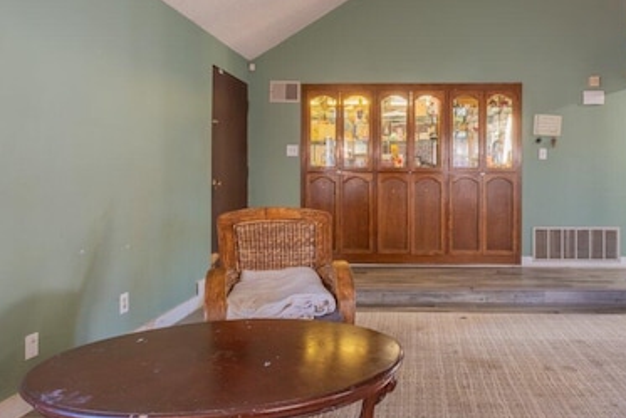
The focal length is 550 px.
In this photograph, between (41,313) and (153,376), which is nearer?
(153,376)

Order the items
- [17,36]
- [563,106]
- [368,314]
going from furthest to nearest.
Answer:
1. [563,106]
2. [368,314]
3. [17,36]

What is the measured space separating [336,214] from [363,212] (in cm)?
31

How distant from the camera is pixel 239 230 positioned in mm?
3559

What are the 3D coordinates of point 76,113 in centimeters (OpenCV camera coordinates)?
(-126, -53, 324)

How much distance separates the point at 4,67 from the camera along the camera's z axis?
8.90ft

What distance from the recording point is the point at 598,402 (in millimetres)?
2686

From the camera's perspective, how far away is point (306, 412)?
165cm

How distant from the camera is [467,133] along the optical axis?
6.07 metres

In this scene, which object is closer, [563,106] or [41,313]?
[41,313]

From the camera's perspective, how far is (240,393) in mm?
1730

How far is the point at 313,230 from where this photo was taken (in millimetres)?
3603

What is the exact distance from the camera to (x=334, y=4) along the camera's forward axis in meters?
6.07

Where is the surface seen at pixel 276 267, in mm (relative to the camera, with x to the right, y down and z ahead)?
(-210, 362, 3562)

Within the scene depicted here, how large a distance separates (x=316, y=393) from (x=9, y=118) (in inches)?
78.1

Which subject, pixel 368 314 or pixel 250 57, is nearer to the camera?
pixel 368 314

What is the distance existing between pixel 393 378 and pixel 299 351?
37 centimetres

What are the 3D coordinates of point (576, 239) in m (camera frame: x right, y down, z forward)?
(2.95, 0.35, 5.84)

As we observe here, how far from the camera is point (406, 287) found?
509cm

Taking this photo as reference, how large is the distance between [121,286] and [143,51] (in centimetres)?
157

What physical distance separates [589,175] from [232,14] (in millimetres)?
4108

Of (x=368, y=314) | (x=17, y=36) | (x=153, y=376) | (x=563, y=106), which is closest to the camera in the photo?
(x=153, y=376)

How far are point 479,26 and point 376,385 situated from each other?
516cm
